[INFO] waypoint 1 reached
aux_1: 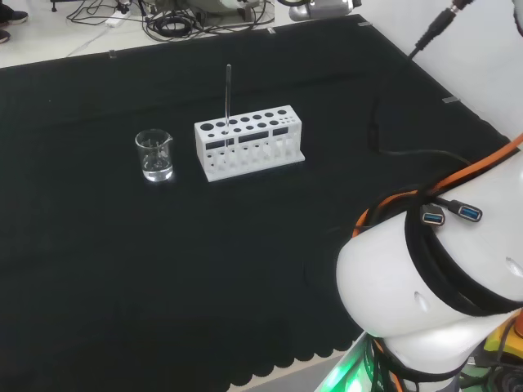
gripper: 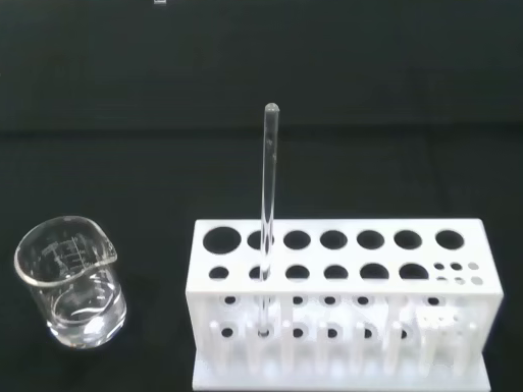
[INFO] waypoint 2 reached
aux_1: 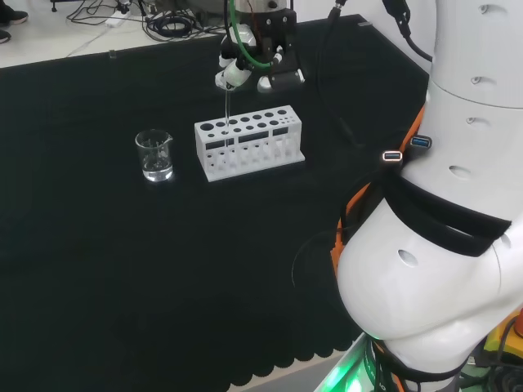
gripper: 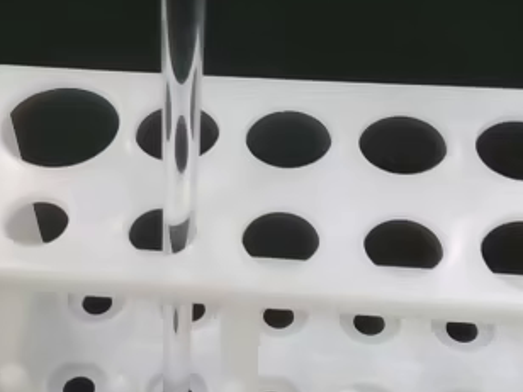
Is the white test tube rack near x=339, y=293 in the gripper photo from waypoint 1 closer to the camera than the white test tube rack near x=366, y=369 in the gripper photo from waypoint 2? no
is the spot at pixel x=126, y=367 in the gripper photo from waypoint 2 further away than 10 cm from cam yes
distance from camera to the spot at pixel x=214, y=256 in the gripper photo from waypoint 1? 47.9 cm
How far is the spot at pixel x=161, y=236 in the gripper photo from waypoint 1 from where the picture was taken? 60.9 cm
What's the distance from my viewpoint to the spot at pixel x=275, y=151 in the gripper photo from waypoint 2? 27.5 cm
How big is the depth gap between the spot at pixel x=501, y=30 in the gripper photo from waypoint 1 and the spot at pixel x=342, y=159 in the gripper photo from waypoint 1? 16.3 cm
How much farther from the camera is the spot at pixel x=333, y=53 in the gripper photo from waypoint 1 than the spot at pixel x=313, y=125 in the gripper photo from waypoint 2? 54.2 cm
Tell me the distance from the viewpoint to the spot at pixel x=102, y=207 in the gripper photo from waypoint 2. 25.0 cm
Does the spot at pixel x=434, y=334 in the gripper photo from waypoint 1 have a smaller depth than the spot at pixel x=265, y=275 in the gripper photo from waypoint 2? no
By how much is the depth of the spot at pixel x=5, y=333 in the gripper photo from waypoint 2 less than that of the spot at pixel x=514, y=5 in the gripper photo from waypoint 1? 62.2 cm
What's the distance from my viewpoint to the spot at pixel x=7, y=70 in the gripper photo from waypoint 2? 28.1 cm
